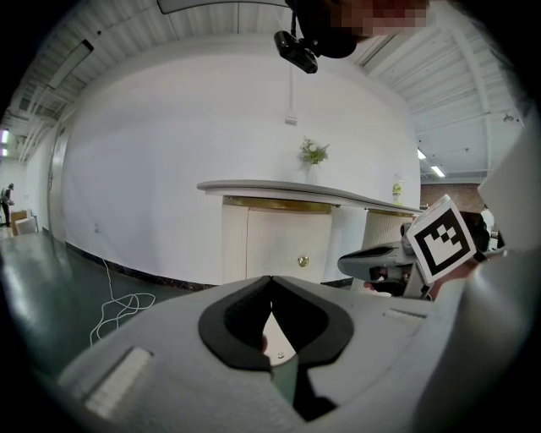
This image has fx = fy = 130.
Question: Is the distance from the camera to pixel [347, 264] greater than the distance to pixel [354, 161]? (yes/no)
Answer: No

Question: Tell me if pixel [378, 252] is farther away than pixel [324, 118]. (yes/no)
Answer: No

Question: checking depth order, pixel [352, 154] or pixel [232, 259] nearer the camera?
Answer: Pixel [232, 259]

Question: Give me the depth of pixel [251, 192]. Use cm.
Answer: Around 22.3 cm

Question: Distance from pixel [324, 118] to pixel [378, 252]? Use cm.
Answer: Around 105.5 cm

